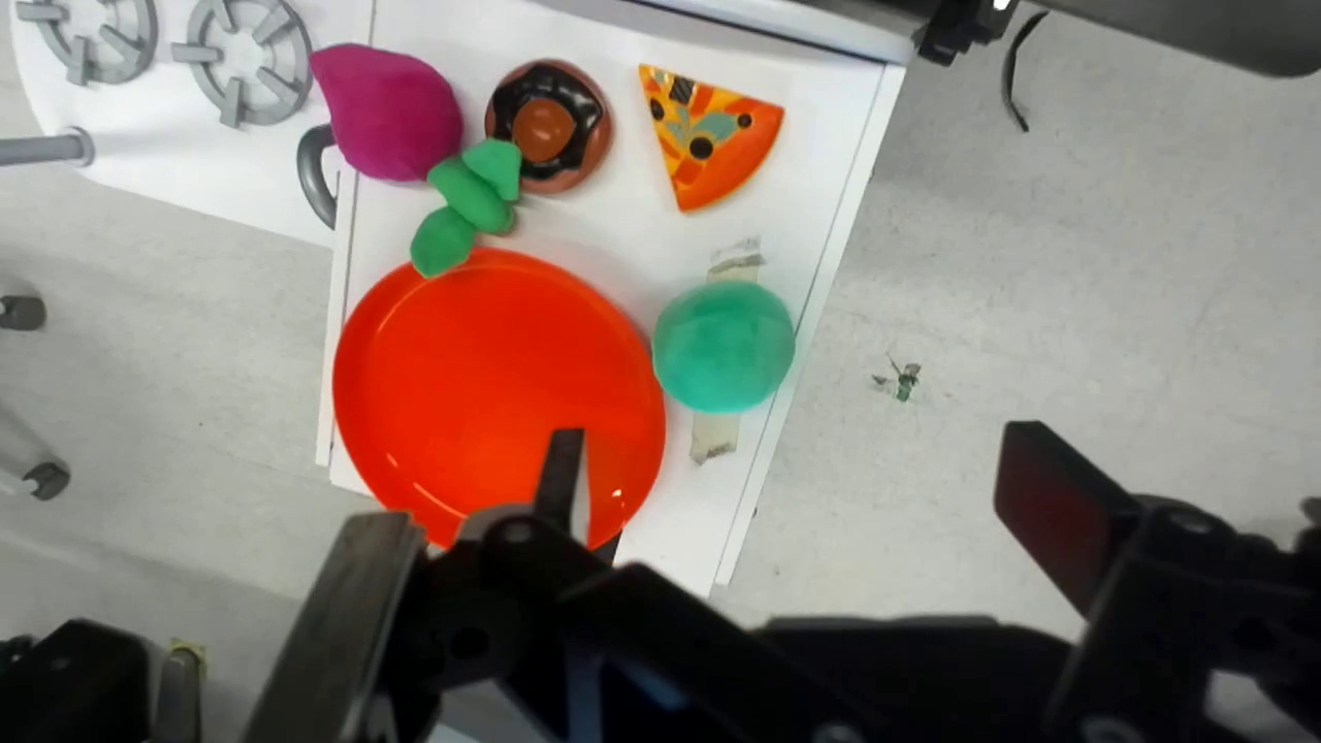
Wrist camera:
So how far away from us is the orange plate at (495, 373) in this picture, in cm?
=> 41.5 centimeters
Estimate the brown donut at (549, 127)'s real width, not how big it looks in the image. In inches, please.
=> 1.8 inches
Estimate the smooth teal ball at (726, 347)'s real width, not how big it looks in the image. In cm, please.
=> 6.6 centimeters
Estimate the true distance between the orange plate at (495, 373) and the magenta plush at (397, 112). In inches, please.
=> 5.6 inches
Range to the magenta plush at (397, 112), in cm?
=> 33.6 centimeters
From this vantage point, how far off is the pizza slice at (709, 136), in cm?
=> 34.4 centimeters
